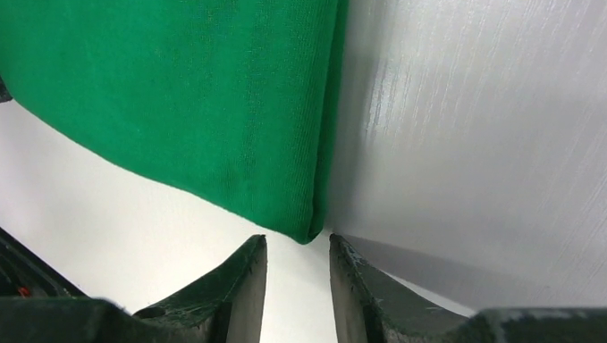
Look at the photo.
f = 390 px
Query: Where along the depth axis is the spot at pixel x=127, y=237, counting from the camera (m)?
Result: Around 0.251 m.
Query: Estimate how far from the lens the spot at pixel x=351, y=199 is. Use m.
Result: The depth is 0.136 m.
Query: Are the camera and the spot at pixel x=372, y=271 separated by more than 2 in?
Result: yes
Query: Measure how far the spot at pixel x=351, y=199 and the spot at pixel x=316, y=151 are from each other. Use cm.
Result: I'd say 2.4 cm.
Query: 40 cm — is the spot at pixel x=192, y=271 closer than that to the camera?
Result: yes
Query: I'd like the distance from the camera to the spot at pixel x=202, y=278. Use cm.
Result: About 9.5 cm.
